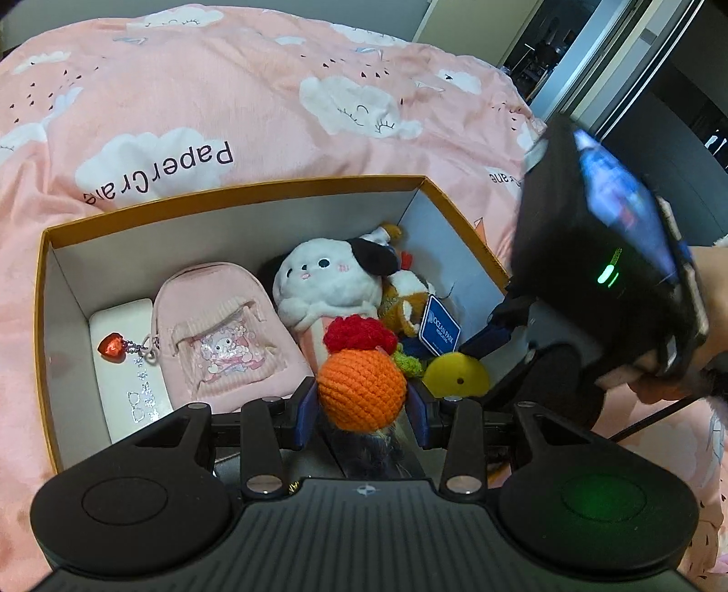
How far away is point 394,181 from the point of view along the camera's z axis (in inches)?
9.33

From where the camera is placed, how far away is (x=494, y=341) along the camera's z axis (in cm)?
20.5

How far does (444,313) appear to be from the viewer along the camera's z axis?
23.8cm

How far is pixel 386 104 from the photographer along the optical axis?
0.456 meters

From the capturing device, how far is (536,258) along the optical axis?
0.092 meters

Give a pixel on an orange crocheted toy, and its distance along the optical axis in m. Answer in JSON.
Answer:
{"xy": [362, 394], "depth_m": 0.121}

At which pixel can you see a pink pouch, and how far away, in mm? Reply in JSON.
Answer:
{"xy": [223, 337], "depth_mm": 176}

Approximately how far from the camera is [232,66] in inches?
11.25

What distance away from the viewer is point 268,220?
204 millimetres

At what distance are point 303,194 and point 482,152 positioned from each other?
39.8cm

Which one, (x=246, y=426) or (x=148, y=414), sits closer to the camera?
(x=246, y=426)

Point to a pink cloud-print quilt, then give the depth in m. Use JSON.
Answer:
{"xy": [228, 91], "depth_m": 0.274}

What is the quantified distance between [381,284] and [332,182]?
7.8 cm

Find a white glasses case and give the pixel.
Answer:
(128,369)

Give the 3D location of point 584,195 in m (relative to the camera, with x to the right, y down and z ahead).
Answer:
(0.062, -0.030, 0.079)

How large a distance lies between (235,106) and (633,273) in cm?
33.8

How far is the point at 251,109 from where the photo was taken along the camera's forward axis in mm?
280

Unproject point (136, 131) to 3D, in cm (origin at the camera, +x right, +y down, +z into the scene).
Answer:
(-21.1, -15.3, 22.5)

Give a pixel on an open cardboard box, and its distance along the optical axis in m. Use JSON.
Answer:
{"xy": [228, 194], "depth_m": 0.169}

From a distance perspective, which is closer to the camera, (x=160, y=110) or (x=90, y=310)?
(x=90, y=310)

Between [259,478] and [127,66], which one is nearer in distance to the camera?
[259,478]

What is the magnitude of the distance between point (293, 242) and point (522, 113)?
0.796 m

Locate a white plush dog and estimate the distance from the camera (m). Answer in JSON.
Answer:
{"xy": [328, 283], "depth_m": 0.214}
